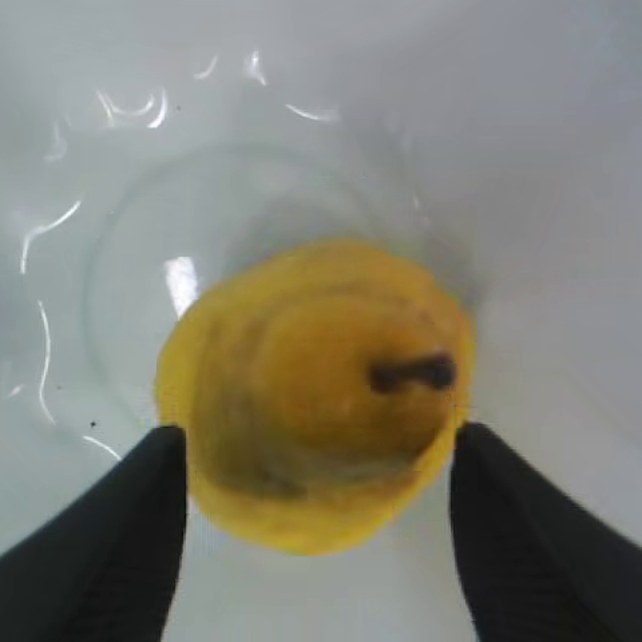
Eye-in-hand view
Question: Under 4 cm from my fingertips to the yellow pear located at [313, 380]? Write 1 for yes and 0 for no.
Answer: 1

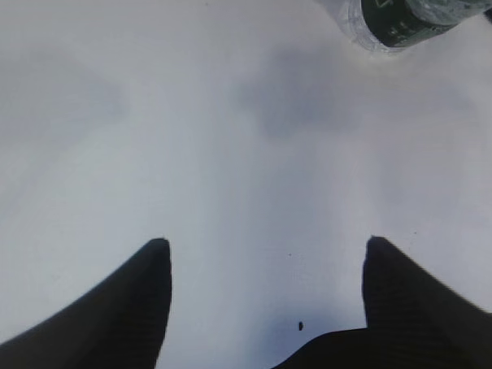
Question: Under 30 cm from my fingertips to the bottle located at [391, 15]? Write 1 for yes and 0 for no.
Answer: 1

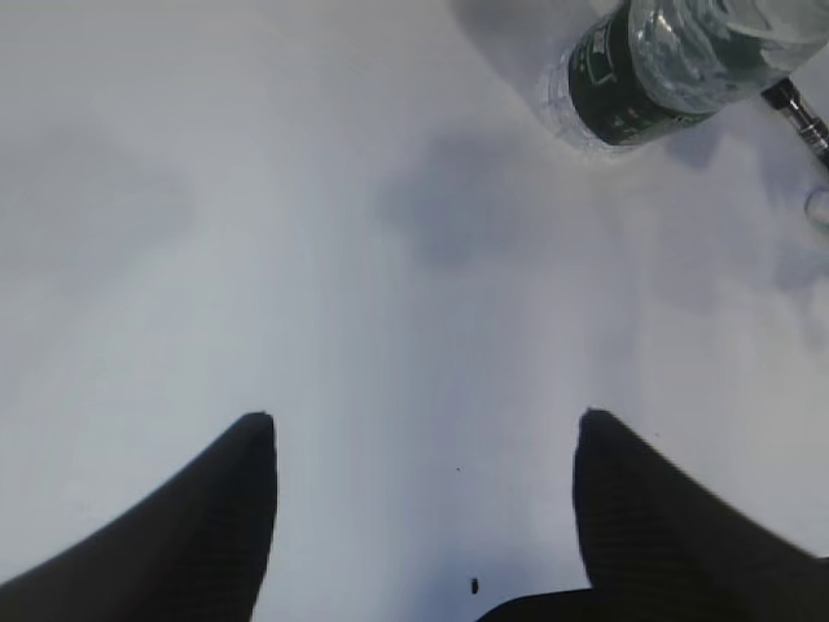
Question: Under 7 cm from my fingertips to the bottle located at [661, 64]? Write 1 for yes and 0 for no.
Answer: 0

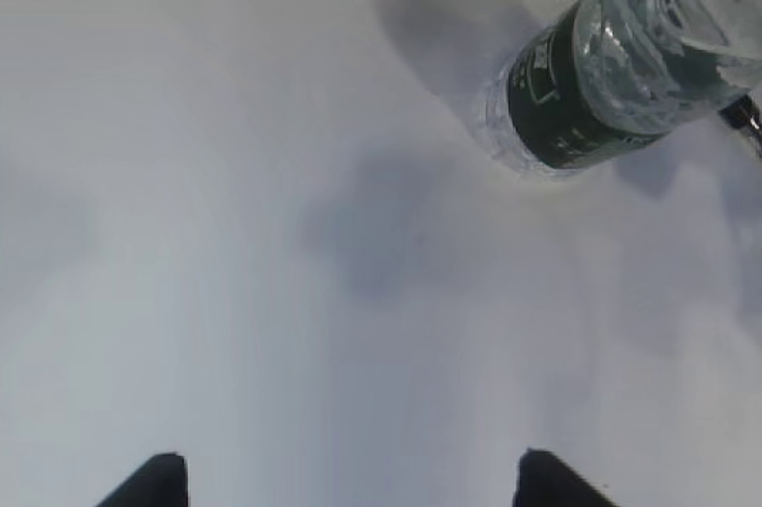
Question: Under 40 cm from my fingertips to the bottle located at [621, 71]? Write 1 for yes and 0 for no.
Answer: 1

